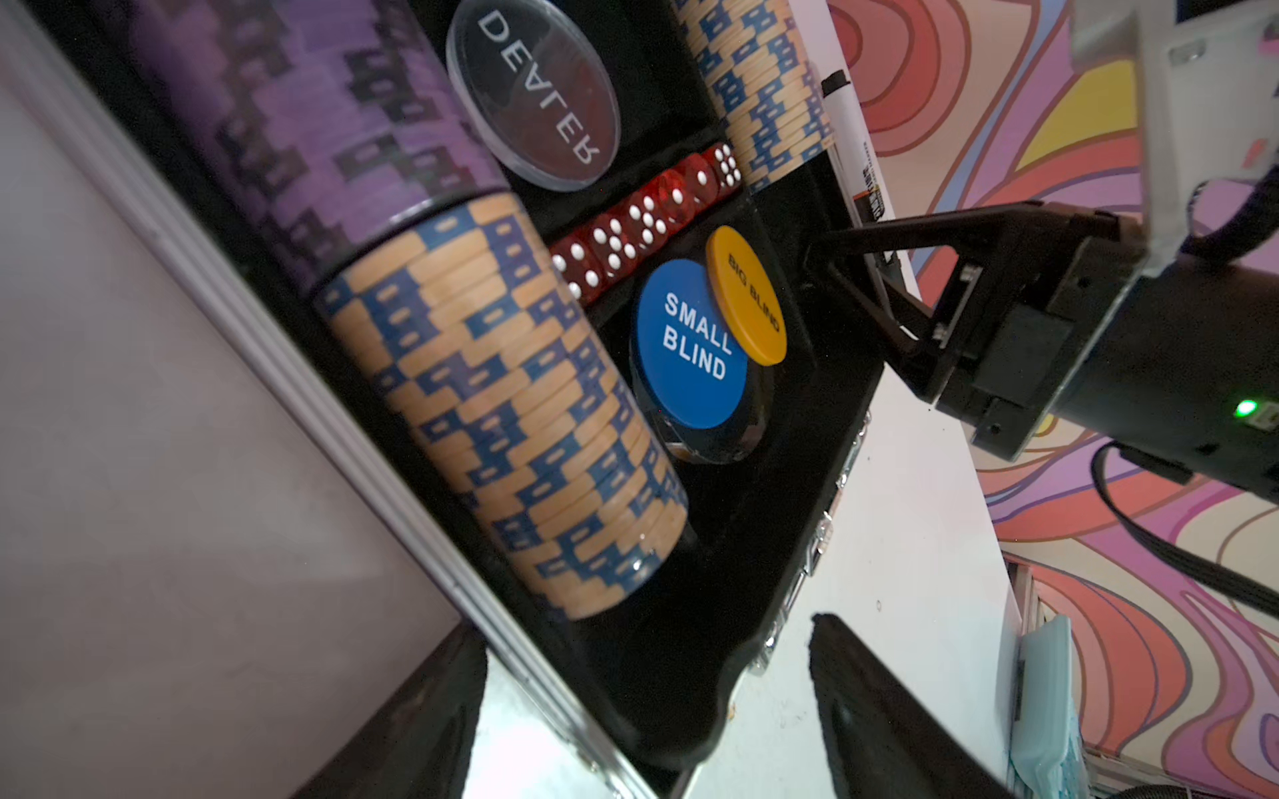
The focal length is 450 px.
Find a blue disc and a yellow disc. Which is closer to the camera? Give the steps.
Blue disc: pixel (691, 347), depth ≈ 13.4 cm
Yellow disc: pixel (748, 297), depth ≈ 15.4 cm
Compare the depths: 13.4 < 15.4
Closer: blue disc
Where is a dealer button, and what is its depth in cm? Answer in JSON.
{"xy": [533, 97], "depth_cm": 11.7}
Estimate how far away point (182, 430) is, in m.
0.076
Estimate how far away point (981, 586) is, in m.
0.358
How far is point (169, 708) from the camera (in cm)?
7.1
